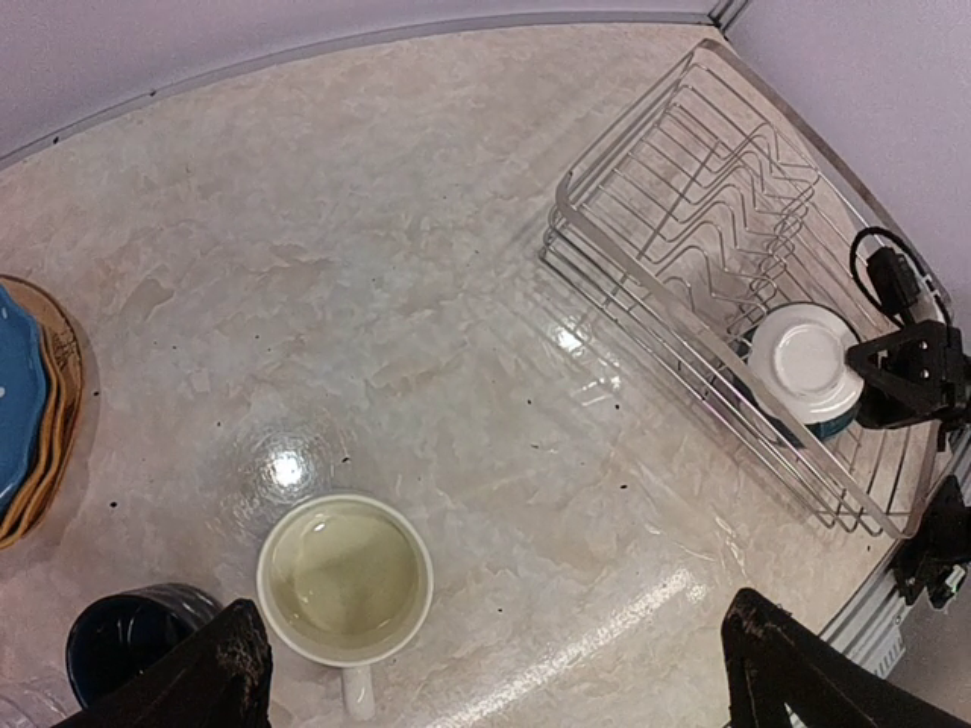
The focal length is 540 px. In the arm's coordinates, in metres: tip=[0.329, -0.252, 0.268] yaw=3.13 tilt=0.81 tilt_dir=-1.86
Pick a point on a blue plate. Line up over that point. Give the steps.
Blue plate: pixel (21, 367)
Going straight down, the gripper lands at: (385, 562)
Error right in the image ≈ -0.243 m
Error up in the image ≈ 0.098 m
Image right, in the arm's axes = (cos(yaw), sin(yaw)) = (cos(3.13), sin(3.13)) = (-1.000, 0.012)
Image up, in the arm's axes = (-sin(yaw), cos(yaw)) = (-0.012, -1.000)
Move = error right × image right + error up × image up = -0.243 × (-1.000, 0.012) + 0.098 × (-0.012, -1.000) = (0.242, -0.101) m
Goal = tip + move = (0.329, -0.252) + (0.242, -0.101) = (0.571, -0.353) m
Distance to move = √(0.242² + (-0.101)²) = 0.262 m
Already lined up (within 0.02 m)? 0.262 ≥ 0.02, so no
